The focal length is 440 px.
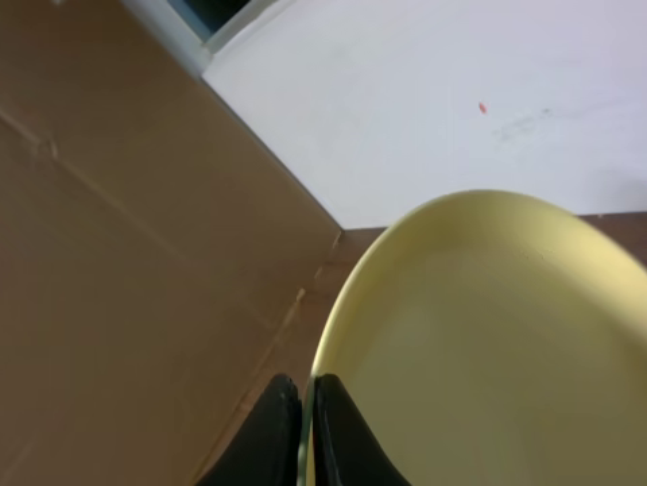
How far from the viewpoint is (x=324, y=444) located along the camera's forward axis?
66 millimetres

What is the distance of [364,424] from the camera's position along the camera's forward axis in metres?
0.074

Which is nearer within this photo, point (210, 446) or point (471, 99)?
point (471, 99)

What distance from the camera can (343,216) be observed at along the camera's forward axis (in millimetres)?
753

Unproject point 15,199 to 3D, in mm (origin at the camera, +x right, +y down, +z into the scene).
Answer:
(-361, -51, 490)

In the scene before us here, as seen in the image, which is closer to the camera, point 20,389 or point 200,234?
point 20,389

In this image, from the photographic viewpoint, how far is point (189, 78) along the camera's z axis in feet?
2.028

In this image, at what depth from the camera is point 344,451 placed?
2.47 inches

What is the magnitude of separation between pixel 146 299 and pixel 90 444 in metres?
0.195

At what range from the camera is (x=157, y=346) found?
59.2 cm

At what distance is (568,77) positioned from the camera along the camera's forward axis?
0.380m

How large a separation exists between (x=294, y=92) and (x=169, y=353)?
15.51 inches

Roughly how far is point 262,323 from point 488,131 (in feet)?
1.405

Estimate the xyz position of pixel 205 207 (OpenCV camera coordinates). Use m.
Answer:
(-0.174, -0.052, 0.634)

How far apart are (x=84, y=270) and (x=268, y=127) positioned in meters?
0.325

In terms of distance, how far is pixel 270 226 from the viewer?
2.302ft

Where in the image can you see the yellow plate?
[499, 351]

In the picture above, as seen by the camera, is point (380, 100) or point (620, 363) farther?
point (380, 100)
